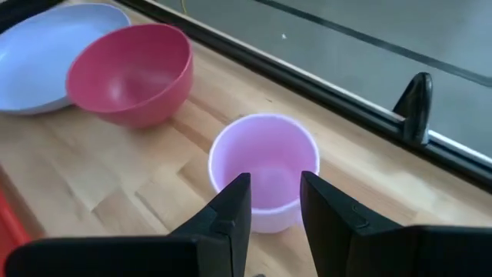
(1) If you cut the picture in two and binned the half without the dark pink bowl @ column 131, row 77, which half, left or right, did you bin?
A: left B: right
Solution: B
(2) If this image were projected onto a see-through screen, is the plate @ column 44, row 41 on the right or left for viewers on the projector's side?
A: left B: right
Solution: A
